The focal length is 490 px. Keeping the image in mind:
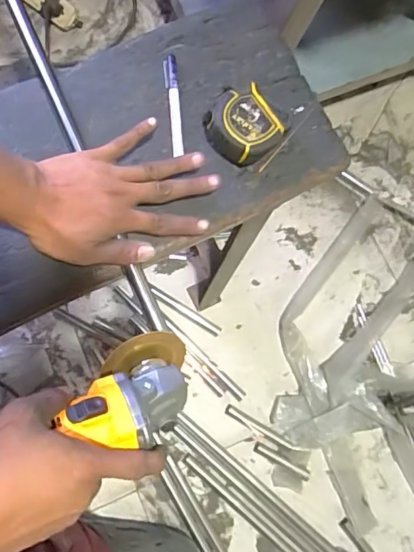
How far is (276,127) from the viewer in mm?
521

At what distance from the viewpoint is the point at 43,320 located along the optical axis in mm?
866

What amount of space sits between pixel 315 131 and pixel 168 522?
66.9 cm

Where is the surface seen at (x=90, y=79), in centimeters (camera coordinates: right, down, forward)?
(-13.3, -22.4, 53.2)

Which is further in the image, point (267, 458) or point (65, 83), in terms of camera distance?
point (267, 458)

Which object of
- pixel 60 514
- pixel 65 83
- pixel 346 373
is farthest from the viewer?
pixel 346 373

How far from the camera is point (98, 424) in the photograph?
0.403 meters

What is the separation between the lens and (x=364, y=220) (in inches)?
39.09

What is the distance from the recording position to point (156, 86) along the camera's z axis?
1.789 ft

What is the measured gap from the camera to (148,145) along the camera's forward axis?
21.32 inches

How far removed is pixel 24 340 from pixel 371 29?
2.697 feet

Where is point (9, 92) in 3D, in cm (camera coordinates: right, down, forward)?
(-22.1, -20.6, 51.1)

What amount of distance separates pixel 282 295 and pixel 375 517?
40.1cm

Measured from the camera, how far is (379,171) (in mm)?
1010

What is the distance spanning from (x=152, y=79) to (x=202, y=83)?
2.31 inches

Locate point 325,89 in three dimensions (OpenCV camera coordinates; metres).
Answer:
(0.198, -0.325, 0.872)

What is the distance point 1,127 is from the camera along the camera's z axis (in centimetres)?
50.4

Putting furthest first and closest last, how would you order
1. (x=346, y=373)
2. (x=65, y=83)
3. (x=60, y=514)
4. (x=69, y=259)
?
(x=346, y=373), (x=65, y=83), (x=69, y=259), (x=60, y=514)

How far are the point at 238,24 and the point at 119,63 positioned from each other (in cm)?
14.9

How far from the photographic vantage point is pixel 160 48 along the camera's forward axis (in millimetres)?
556

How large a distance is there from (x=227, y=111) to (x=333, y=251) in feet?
1.736

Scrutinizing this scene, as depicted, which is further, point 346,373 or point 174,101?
point 346,373

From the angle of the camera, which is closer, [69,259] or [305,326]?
[69,259]
